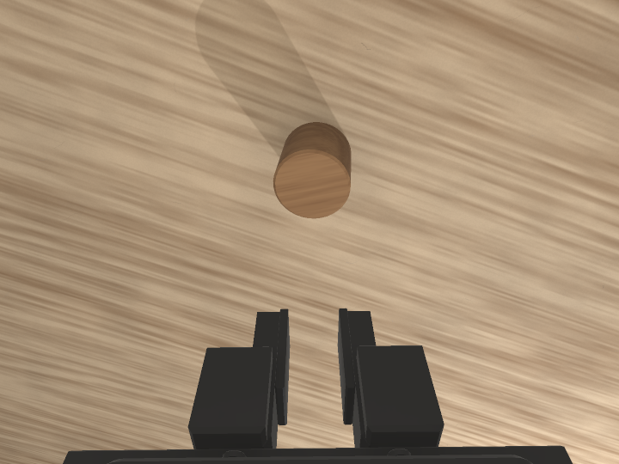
Between the surface at x=375, y=210 and the surface at x=517, y=104, the one that lies farther from the camera is the surface at x=375, y=210.
The actual distance between the surface at x=375, y=210 and the cylinder @ x=314, y=171 is close to 3 inches.
The depth at the cylinder @ x=314, y=171 is 9 inches.
Along the camera's viewing axis, the surface at x=98, y=15 is 9 inches out.
The range from the camera to the surface at x=376, y=259 is 12 inches.
The depth of the surface at x=318, y=153 is 9 inches.
